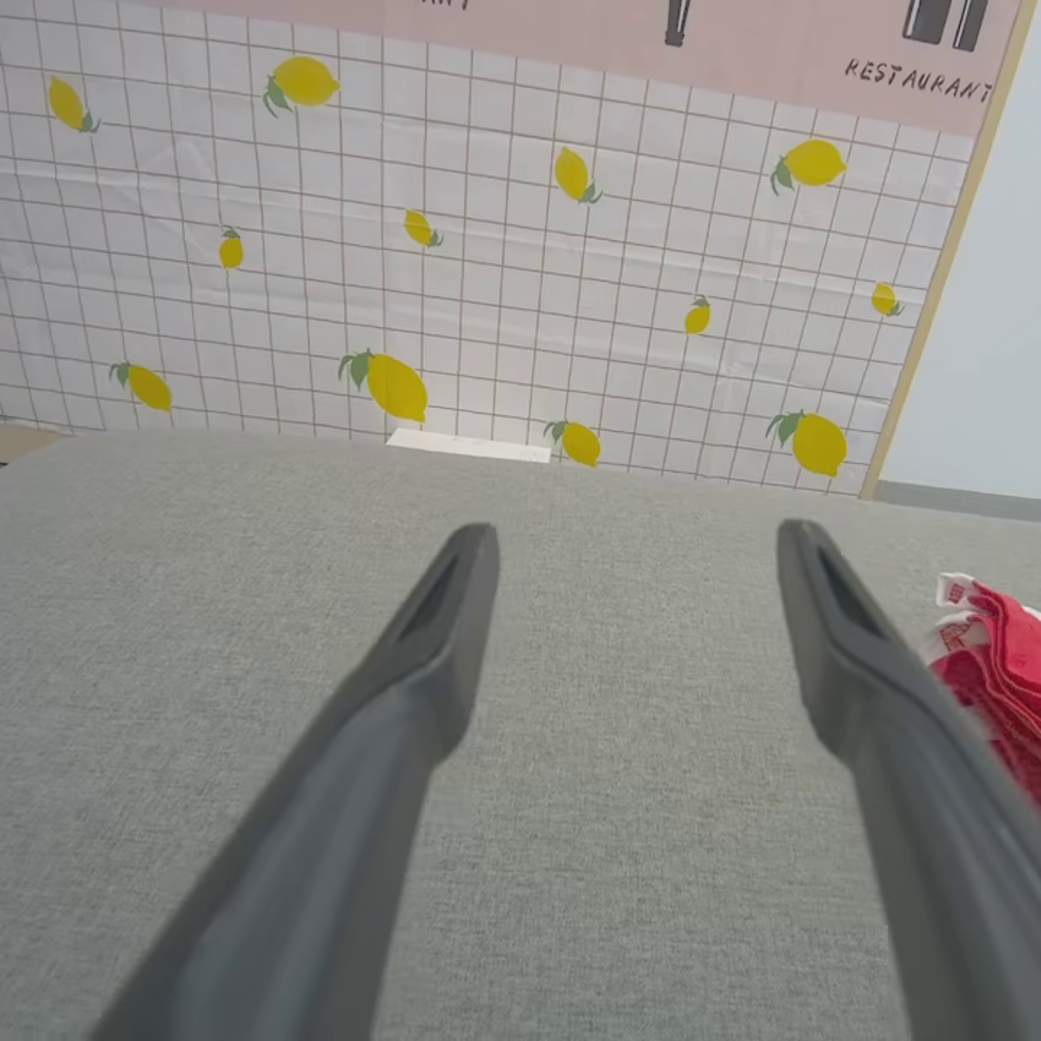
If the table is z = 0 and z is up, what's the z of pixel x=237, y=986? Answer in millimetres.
144 millimeters
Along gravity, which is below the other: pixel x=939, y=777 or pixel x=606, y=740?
pixel x=606, y=740
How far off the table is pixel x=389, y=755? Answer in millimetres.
143 millimeters
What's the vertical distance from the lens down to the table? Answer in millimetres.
204 millimeters
